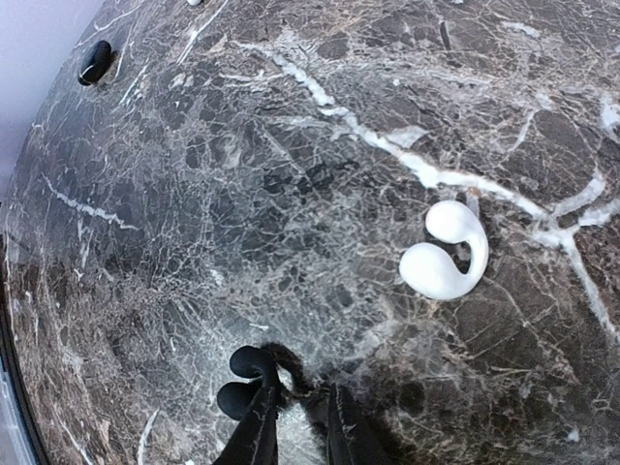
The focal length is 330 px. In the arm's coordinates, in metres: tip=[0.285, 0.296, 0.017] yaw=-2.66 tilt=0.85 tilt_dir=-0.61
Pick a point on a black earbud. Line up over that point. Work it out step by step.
Black earbud: at (237, 400)
Where the gripper would land: (302, 402)
Offset right in the picture ≈ -0.024 m
Offset up in the picture ≈ -0.003 m
Picture right, in the arm's axes = (cos(yaw), sin(yaw)) = (cos(-2.66), sin(-2.66)) = (-0.886, -0.463)
Picture up, in the arm's axes = (-sin(yaw), cos(yaw)) = (0.463, -0.886)
Move = offset right × picture right + offset up × picture up = -0.024 × (-0.886, -0.463) + (-0.003) × (0.463, -0.886) = (0.020, 0.014) m
Goal = tip + move = (0.285, 0.296) + (0.020, 0.014) = (0.305, 0.310) m
Length of the move = √(0.020² + 0.014²) = 0.024 m
Already lined up (within 0.02 m)? 0.024 ≥ 0.02, so no
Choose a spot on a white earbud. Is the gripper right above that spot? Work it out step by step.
White earbud: at (443, 255)
Where the gripper would land: (302, 402)
Offset right in the picture ≈ 0.044 m
Offset up in the picture ≈ 0.040 m
Picture right, in the arm's axes = (cos(yaw), sin(yaw)) = (cos(-2.66), sin(-2.66)) = (-0.886, -0.463)
Picture up, in the arm's axes = (-sin(yaw), cos(yaw)) = (0.463, -0.886)
Move = offset right × picture right + offset up × picture up = 0.044 × (-0.886, -0.463) + 0.040 × (0.463, -0.886) = (-0.020, -0.056) m
Goal = tip + move = (0.285, 0.296) + (-0.020, -0.056) = (0.265, 0.240) m
Length of the move = √((-0.020)² + (-0.056)²) = 0.059 m
Lined up (within 0.02 m)? 0.059 ≥ 0.02, so no
